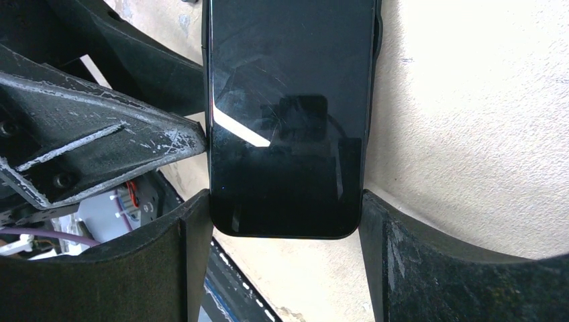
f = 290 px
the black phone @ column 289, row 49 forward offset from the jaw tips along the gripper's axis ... 1.3in
